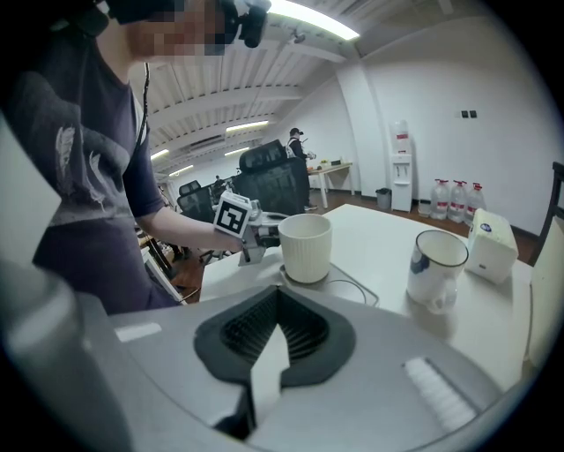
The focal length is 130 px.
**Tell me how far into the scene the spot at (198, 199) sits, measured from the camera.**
63.6 in

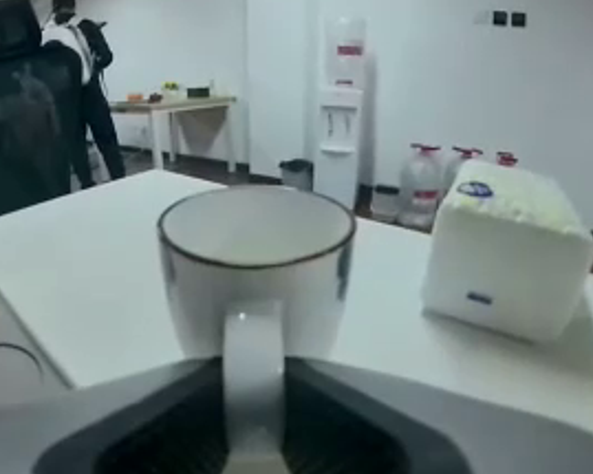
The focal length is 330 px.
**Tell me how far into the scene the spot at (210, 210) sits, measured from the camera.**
5.3 in

